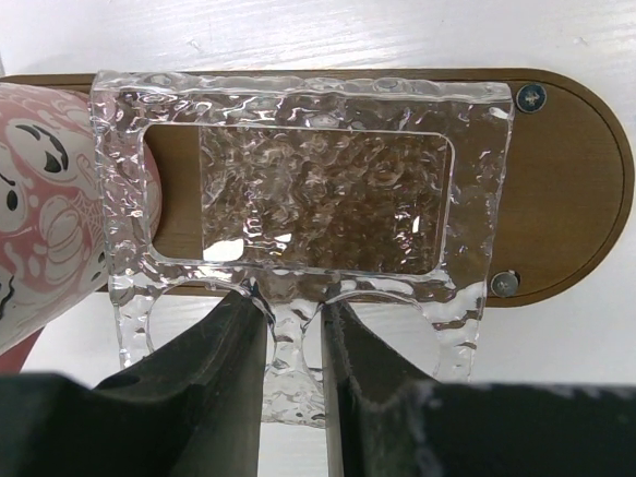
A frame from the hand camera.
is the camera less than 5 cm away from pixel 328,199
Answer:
no
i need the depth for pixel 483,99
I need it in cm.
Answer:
The range from the camera to pixel 483,99 is 10.8 cm.
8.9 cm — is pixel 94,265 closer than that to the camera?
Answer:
no
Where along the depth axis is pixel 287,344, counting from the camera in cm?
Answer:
The camera is separated from pixel 287,344 by 10.2 cm.
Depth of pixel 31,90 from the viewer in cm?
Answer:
Along the camera's viewing axis, pixel 31,90 is 16.0 cm out.
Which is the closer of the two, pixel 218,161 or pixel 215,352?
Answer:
In the depth comparison of pixel 218,161 and pixel 215,352, the closer one is pixel 215,352.
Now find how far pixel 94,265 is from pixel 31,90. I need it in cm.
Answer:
The distance separating pixel 31,90 and pixel 94,265 is roughly 6.5 cm.
